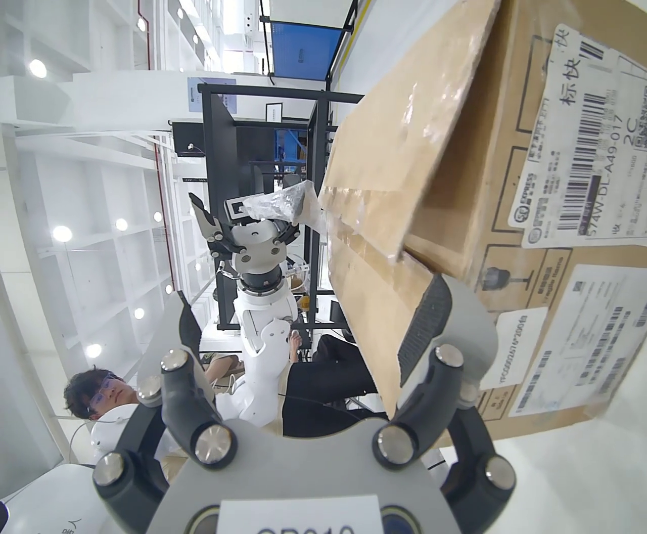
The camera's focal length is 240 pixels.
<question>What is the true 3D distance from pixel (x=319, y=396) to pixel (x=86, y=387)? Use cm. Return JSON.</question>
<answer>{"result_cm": 79.6}</answer>
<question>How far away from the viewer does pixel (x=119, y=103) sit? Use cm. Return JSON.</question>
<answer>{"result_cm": 275.1}</answer>
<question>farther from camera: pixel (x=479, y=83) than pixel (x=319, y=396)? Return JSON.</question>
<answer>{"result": false}</answer>
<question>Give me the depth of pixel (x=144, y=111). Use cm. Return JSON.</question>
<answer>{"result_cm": 280.7}</answer>
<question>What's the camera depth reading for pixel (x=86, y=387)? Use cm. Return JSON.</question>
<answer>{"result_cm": 79.7}</answer>
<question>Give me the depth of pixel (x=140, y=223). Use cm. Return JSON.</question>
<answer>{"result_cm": 436.2}</answer>
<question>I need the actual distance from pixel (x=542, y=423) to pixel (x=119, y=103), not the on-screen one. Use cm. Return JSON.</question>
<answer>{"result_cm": 409.9}</answer>
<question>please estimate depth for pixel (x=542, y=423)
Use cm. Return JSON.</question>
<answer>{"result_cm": 14.7}</answer>
